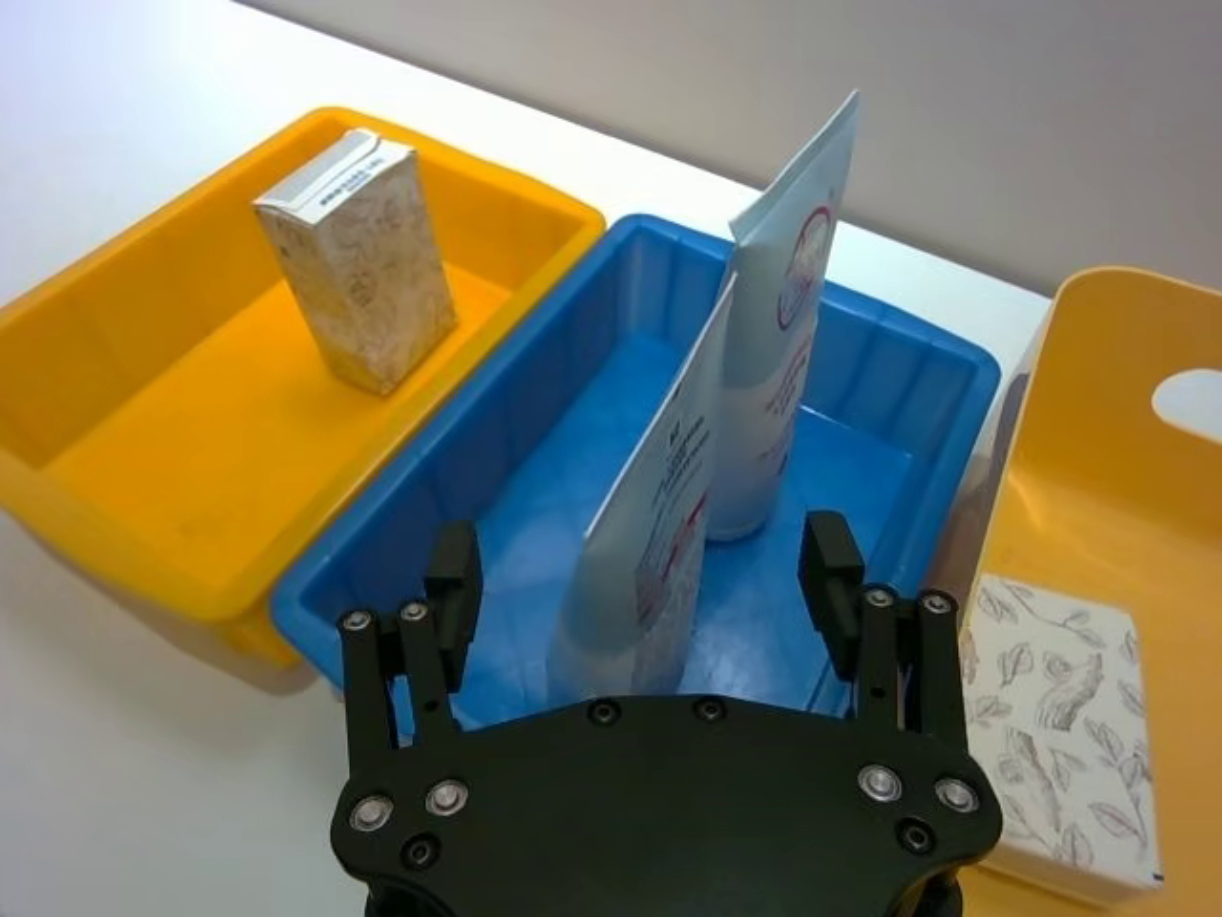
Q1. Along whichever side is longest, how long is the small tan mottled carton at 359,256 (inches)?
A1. Looks like 4.1 in.

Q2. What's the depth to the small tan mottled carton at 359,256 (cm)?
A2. 30.3 cm from the camera.

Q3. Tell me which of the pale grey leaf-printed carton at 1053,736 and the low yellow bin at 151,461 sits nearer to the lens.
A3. That's the pale grey leaf-printed carton.

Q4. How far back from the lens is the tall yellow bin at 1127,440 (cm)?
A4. Approximately 30.9 cm.

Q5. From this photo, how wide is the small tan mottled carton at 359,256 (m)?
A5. roughly 0.066 m

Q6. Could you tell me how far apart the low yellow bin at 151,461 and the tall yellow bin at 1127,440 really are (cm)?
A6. About 42.3 cm, straight-line.

